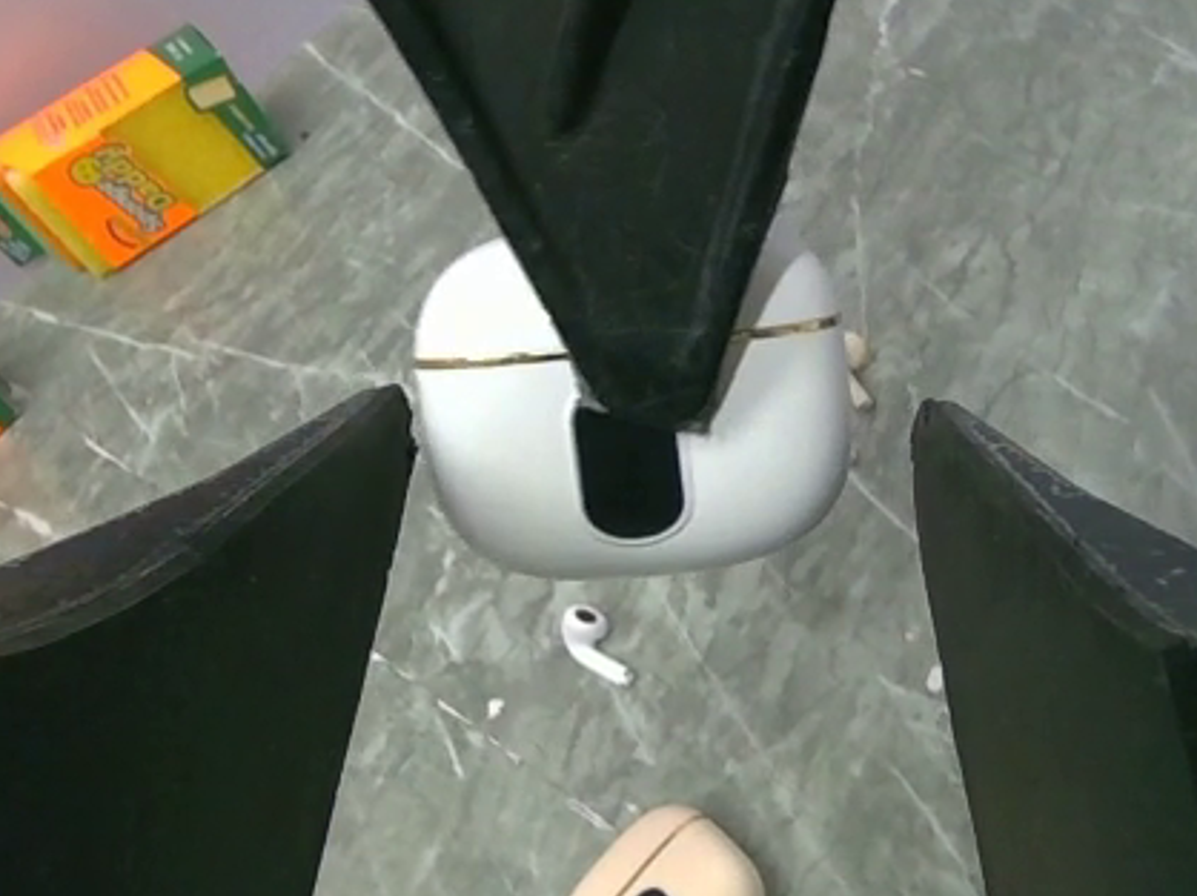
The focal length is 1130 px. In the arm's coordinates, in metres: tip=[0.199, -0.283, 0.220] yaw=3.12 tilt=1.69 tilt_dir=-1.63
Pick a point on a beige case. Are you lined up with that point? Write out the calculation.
Beige case: pixel (671, 854)
Going straight down, the gripper lands at: (659, 423)
Error right in the picture ≈ -0.060 m
Error up in the picture ≈ 0.014 m (measured parallel to the ground, though from here the point appears below the landing spot)
Picture right, in the arm's axes = (cos(yaw), sin(yaw)) = (cos(3.12), sin(3.12)) = (-1.000, 0.022)
Picture up, in the arm's axes = (-sin(yaw), cos(yaw)) = (-0.022, -1.000)
Move = error right × picture right + error up × picture up = -0.060 × (-1.000, 0.022) + 0.014 × (-0.022, -1.000) = (0.060, -0.015) m
Target = tip + move = (0.199, -0.283) + (0.060, -0.015) = (0.259, -0.298) m
Length of the move = √(0.060² + (-0.015)²) = 0.062 m
Lined up (within 0.02 m)? 0.062 ≥ 0.02, so no
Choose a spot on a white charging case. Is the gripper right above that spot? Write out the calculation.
White charging case: pixel (565, 490)
Going straight down, the gripper lands at: (659, 423)
Error right in the picture ≈ -0.008 m
Error up in the picture ≈ -0.016 m
Picture right, in the arm's axes = (cos(yaw), sin(yaw)) = (cos(3.12), sin(3.12)) = (-1.000, 0.022)
Picture up, in the arm's axes = (-sin(yaw), cos(yaw)) = (-0.022, -1.000)
Move = error right × picture right + error up × picture up = -0.008 × (-1.000, 0.022) + (-0.016) × (-0.022, -1.000) = (0.008, 0.016) m
Target = tip + move = (0.199, -0.283) + (0.008, 0.016) = (0.207, -0.267) m
Length of the move = √(0.008² + 0.016²) = 0.018 m
Lined up (within 0.02 m)? 0.018 < 0.02, so yes
